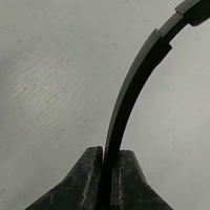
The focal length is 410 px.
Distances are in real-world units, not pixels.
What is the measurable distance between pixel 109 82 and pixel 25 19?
73mm

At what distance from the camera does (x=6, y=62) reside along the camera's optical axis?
0.800 feet

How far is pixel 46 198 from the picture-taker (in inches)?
3.85

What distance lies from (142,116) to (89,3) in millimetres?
91

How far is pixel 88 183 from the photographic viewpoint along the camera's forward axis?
4.27 inches

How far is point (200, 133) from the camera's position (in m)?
0.349

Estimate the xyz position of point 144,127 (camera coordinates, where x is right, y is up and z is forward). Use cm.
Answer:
(3.0, -1.7, 31.0)

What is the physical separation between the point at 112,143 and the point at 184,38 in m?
0.220

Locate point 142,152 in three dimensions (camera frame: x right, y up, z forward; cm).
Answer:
(2.8, -3.6, 31.0)

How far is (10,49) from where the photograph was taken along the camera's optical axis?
245 millimetres

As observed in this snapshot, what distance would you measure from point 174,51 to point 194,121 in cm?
6.2

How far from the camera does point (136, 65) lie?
12.3 cm

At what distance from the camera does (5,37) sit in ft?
0.795

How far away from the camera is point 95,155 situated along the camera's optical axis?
13.8 cm

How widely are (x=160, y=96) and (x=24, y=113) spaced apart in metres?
0.113

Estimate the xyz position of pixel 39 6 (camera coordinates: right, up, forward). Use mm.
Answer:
(-39, 59, 254)

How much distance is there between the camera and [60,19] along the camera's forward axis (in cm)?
26.3
